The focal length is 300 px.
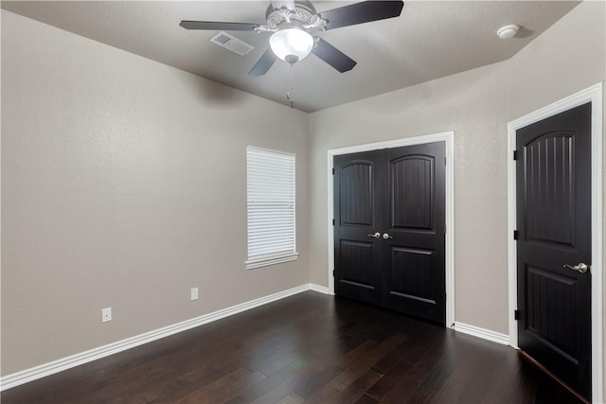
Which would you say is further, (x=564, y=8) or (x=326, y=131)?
(x=326, y=131)

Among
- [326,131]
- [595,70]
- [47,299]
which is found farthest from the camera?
[326,131]

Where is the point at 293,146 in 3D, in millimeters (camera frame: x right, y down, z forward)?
(-150, -841, 4488)

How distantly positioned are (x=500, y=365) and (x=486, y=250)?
106cm

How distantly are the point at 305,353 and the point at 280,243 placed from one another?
1800mm

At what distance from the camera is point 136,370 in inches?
96.9

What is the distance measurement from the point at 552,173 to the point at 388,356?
204 centimetres

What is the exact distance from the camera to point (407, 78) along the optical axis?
133 inches

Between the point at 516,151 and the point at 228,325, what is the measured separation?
11.3ft

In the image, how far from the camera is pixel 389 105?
12.5 feet

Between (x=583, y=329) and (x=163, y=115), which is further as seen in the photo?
(x=163, y=115)

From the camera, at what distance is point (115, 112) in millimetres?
2758

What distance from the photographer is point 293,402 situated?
2.06 metres

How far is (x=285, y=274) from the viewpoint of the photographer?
171 inches

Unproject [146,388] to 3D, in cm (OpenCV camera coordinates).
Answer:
(-117, 139, 222)

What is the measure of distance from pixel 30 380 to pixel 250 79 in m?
3.34

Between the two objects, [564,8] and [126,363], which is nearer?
[564,8]

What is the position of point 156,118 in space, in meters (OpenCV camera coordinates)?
(-1.49, -0.85, 3.04)

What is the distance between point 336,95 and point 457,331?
312 centimetres

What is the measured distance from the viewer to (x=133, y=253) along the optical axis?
9.40 feet

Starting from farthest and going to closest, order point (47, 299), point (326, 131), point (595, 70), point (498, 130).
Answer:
point (326, 131) → point (498, 130) → point (47, 299) → point (595, 70)

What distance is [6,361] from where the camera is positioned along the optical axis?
2.21 meters

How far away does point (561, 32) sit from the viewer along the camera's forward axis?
2.28 metres
